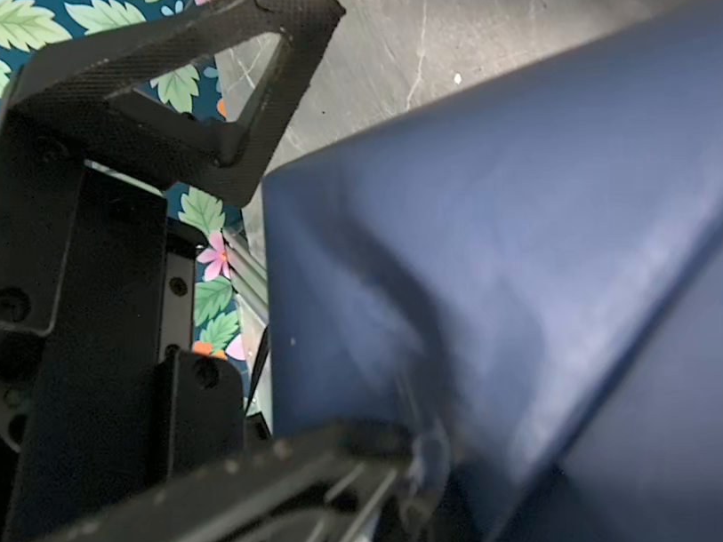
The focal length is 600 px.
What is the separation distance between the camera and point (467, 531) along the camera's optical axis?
0.088m

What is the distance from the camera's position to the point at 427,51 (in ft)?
0.908

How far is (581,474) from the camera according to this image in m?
0.081

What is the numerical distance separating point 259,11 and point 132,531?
9.9cm

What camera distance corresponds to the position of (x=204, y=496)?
8.2cm

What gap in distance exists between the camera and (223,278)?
747 mm

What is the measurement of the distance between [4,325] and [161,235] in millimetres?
53

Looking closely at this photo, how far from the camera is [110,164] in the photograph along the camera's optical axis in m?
0.171

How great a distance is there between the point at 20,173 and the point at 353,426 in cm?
11.4

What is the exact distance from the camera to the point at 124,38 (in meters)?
0.142

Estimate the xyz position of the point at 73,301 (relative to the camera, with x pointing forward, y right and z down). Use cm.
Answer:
(15.3, -6.7, 0.5)

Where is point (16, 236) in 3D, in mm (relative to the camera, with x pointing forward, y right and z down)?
(142, -76, -9)

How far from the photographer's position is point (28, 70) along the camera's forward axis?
15.3cm

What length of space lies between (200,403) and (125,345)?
0.024 meters

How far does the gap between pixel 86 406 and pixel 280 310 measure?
0.178ft

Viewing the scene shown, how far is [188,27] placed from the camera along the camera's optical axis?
135mm

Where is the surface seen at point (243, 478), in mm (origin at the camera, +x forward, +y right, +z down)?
(80, -14, 23)
